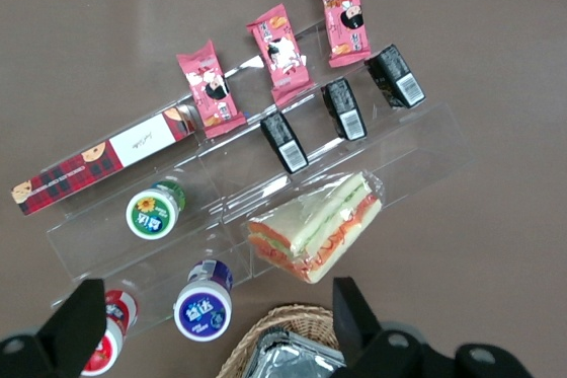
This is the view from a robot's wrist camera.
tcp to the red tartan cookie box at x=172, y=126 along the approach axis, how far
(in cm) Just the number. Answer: 33.3
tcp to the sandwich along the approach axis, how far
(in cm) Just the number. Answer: 19.3
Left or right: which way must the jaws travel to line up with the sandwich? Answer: right
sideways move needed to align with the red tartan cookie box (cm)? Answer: left by 8.4
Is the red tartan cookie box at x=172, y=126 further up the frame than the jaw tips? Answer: yes
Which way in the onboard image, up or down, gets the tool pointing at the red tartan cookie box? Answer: up
